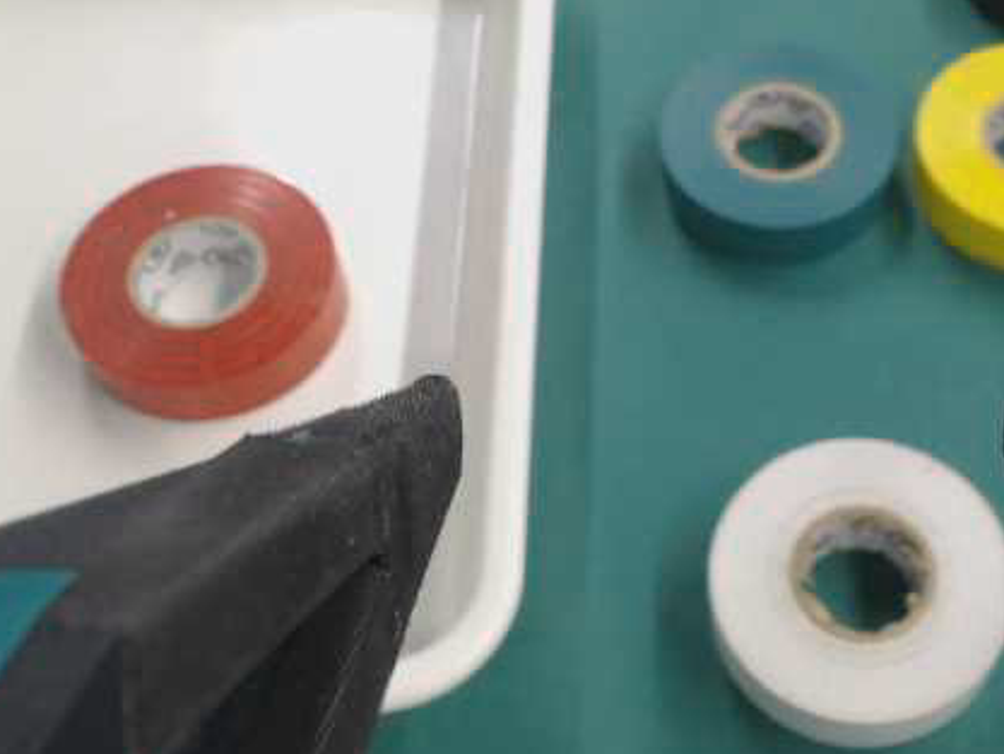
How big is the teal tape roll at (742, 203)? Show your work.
Real size ≈ 7.0 cm
Edges: (663, 154), (896, 154)
Apparent size = 896 - 663 = 233 px
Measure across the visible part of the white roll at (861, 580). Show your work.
Real size ≈ 8.0 cm
Edges: (861, 439), (861, 745)
Apparent size = 745 - 439 = 306 px
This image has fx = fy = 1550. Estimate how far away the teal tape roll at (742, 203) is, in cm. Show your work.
Distance from the camera = focal length × real size / apparent size = 1550 × 7.0 / 233 = 46.6 cm
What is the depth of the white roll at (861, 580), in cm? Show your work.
Distance from the camera = focal length × real size / apparent size = 1550 × 8.0 / 306 = 40.5 cm
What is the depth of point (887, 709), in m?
0.372
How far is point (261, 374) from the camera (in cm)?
42.2
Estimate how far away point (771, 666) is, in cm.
37.7
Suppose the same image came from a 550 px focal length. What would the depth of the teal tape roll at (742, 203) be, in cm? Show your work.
Distance from the camera = focal length × real size / apparent size = 550 × 7.0 / 233 = 16.5 cm
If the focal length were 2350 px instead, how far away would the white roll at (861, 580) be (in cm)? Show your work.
Distance from the camera = focal length × real size / apparent size = 2350 × 8.0 / 306 = 61.4 cm
